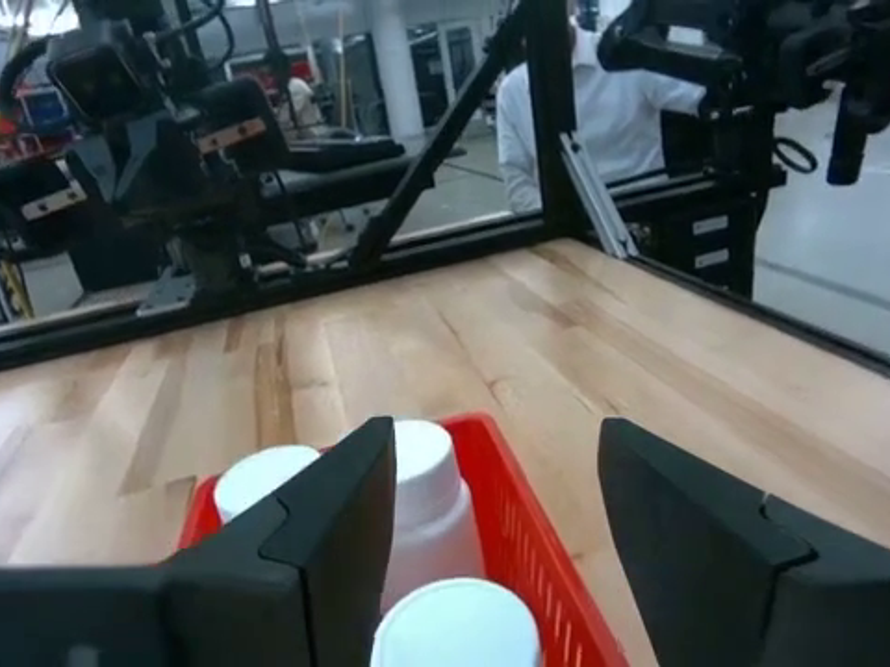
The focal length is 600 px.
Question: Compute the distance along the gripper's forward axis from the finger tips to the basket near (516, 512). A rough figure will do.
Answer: about 0.07 m

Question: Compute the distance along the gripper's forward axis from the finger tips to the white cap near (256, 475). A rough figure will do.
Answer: about 0.07 m

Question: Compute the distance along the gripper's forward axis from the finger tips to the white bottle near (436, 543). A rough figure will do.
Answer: about 0.07 m

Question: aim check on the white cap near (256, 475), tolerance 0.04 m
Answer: no

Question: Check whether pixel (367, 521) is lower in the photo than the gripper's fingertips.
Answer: yes

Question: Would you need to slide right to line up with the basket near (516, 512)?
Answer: yes

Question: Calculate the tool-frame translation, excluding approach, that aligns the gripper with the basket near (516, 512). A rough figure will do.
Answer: 0.01 m right, 0.07 m down

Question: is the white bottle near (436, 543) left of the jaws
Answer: yes

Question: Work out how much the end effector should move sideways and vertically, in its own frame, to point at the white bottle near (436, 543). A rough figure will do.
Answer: 0.01 m left, 0.08 m down

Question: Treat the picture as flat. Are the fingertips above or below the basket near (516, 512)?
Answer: above

